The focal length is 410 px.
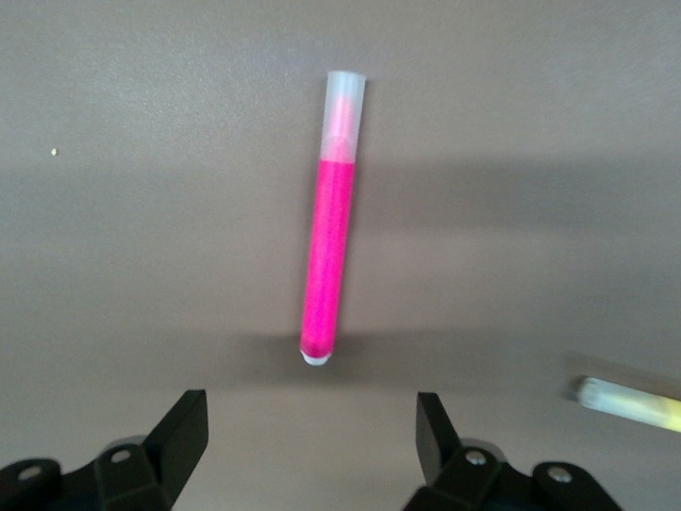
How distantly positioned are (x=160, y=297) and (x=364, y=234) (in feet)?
0.352

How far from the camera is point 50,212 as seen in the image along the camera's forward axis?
0.197 meters

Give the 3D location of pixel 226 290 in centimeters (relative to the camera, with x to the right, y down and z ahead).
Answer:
(-5.8, 1.6, 20.4)

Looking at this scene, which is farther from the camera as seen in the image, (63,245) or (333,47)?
(63,245)

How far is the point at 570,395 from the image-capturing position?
210 mm

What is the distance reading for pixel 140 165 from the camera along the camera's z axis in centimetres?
18.9

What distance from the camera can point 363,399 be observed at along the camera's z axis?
0.712ft

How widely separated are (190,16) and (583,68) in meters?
0.165

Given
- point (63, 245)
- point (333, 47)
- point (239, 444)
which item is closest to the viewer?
point (333, 47)

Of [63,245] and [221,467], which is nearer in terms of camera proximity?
[63,245]

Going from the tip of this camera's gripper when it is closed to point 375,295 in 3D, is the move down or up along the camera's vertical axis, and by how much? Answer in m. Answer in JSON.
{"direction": "up", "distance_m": 0.041}

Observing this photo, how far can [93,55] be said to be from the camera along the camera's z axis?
0.579ft

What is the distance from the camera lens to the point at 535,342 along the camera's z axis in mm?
203

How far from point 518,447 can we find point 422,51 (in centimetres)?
20.4

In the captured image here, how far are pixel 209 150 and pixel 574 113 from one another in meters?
0.160

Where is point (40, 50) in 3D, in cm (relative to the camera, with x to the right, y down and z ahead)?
(-13.1, -9.0, 17.7)

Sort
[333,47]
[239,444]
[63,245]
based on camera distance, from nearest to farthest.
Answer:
[333,47] → [63,245] → [239,444]

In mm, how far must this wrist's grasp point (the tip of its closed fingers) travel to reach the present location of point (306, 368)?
50

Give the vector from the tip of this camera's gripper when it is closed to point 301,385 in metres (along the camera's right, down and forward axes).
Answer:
(-0.011, 0.008, 0.053)

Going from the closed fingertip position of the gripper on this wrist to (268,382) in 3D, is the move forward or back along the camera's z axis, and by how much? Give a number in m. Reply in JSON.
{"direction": "forward", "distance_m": 0.053}

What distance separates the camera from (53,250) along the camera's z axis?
20.2 centimetres

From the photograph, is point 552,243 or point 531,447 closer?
point 552,243

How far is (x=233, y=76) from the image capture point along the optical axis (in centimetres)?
17.6

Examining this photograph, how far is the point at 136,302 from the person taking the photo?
0.208 metres

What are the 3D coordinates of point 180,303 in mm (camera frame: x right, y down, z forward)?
(-82, 24, 207)

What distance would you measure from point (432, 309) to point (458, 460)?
9.9 cm

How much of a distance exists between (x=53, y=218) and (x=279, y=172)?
0.114 m
